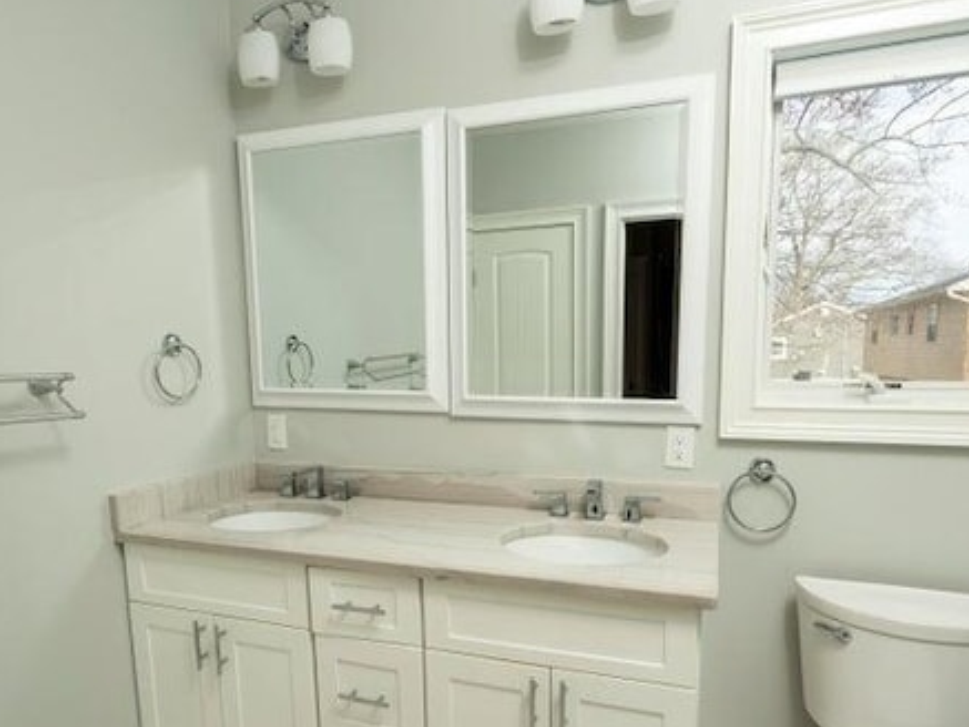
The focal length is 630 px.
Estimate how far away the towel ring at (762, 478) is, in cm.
152.8
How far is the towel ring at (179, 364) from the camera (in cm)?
172.2
